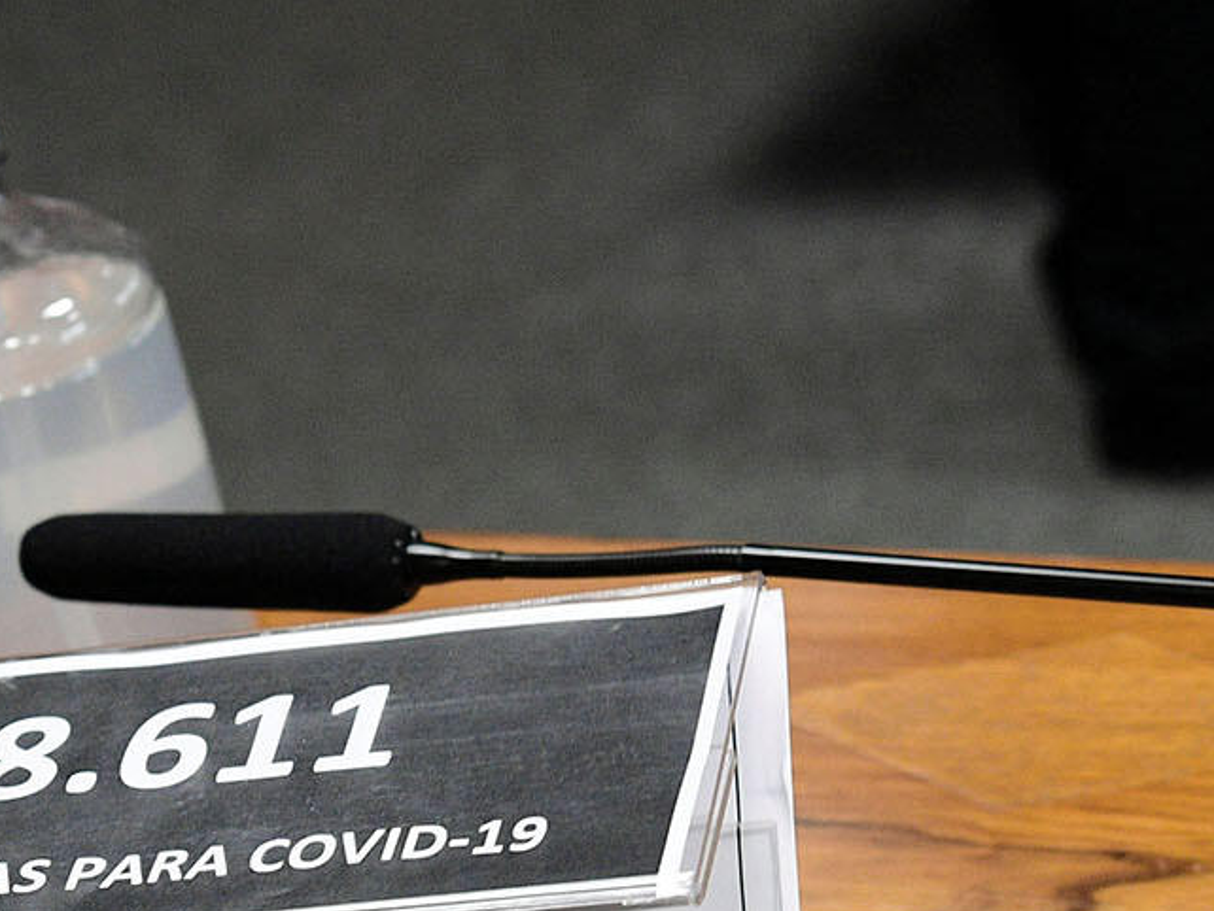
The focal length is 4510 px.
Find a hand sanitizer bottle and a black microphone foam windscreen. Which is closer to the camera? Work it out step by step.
Hand sanitizer bottle: at (0, 378), depth ≈ 118.2 cm
Black microphone foam windscreen: at (224, 562), depth ≈ 103.6 cm
Depths: 103.6 < 118.2
Closer to the camera: black microphone foam windscreen
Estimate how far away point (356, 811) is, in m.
0.935
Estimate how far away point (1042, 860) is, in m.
1.104
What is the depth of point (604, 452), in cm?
257.7
